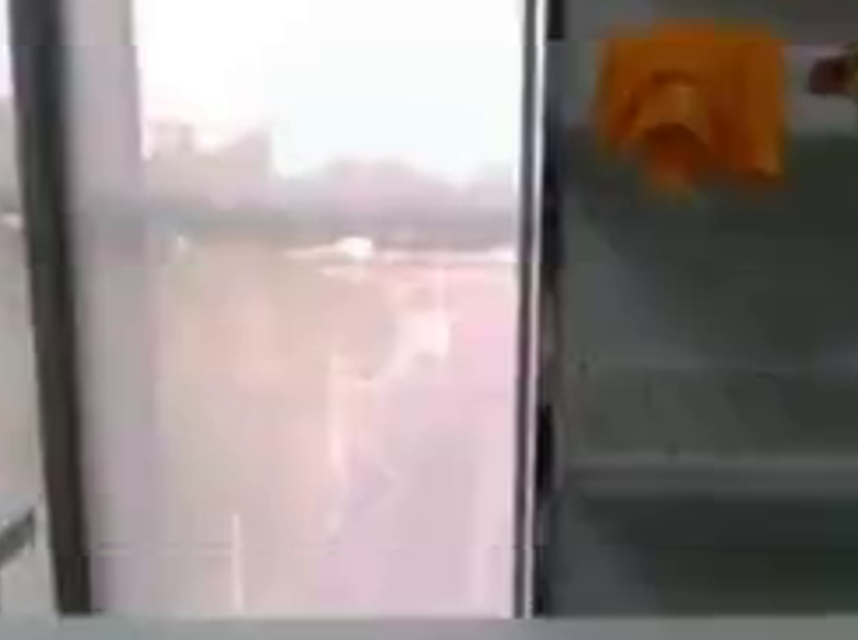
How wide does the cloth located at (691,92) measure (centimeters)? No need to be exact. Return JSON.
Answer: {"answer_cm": 18}
